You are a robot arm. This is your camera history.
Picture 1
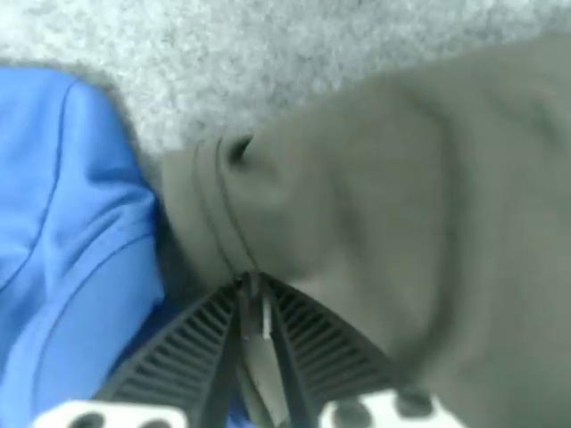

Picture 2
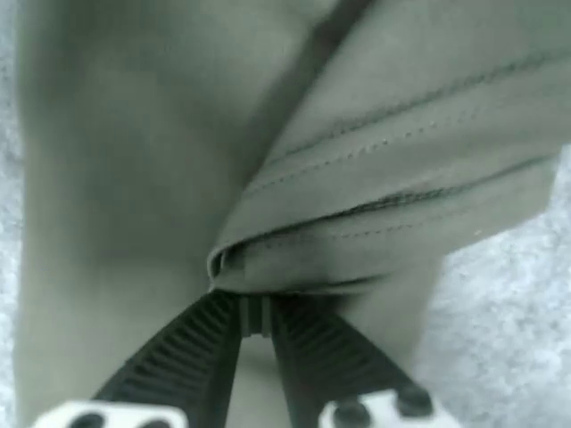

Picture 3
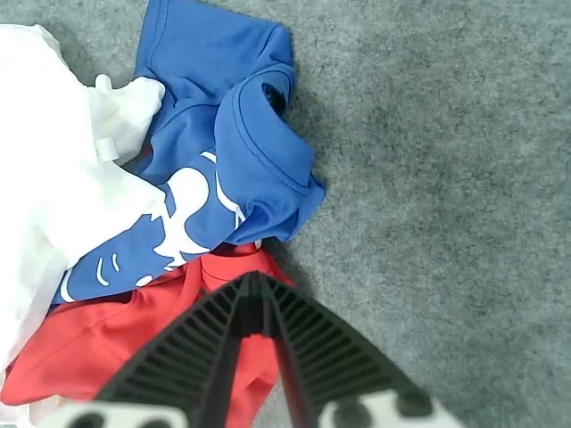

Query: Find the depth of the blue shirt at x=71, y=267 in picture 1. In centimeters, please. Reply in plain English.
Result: The camera is 11.7 centimeters from the blue shirt at x=71, y=267 in picture 1.
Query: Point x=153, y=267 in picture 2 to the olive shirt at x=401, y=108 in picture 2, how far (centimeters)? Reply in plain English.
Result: About 8.6 centimeters apart.
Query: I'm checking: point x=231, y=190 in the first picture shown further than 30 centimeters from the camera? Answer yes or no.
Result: no
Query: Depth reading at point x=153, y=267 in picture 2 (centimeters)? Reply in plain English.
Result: I'd say 12.6 centimeters.
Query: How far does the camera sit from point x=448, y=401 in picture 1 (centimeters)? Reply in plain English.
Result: Roughly 12.6 centimeters from the viewpoint.
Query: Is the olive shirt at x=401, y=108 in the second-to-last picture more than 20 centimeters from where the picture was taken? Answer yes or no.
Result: no
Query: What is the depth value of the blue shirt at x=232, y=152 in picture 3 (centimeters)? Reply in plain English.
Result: It's roughly 22.7 centimeters from the lens.
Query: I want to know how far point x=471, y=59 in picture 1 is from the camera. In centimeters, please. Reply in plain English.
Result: That's 11.6 centimeters.
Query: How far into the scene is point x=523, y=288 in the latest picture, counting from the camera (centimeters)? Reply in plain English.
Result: It's roughly 26.3 centimeters from the lens.
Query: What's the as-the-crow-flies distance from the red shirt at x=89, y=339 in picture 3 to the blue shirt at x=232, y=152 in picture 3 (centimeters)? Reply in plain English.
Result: About 14.0 centimeters.
